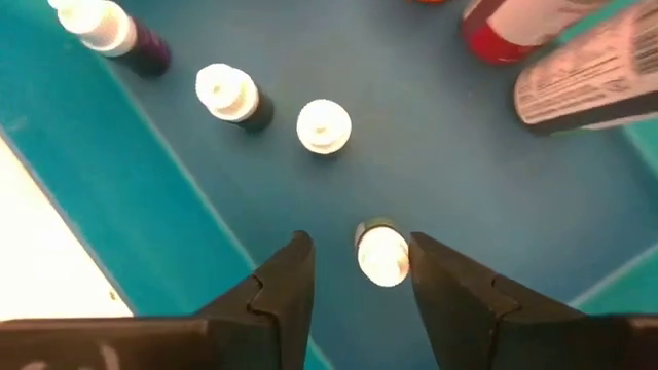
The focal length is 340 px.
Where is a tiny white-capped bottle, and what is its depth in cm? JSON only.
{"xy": [236, 102], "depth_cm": 10.9}
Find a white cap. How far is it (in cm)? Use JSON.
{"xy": [323, 119], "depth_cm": 10.6}
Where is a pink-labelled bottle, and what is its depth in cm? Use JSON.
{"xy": [508, 26], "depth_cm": 11.3}
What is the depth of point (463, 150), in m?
0.149
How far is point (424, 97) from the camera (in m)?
0.149
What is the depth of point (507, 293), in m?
0.065
